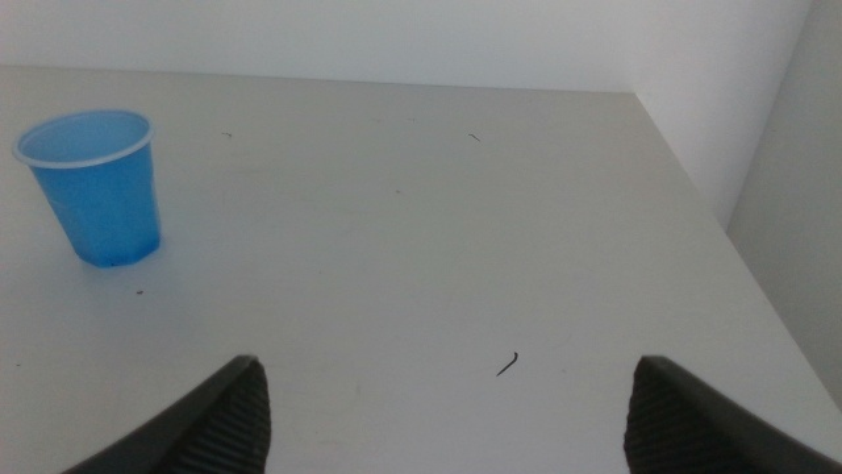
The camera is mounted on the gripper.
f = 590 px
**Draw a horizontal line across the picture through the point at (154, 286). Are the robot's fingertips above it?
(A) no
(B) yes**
A

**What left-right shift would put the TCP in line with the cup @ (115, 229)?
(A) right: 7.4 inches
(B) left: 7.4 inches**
B

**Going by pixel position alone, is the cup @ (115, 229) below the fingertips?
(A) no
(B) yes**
A

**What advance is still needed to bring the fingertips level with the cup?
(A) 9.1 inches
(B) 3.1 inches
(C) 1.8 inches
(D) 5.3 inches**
A

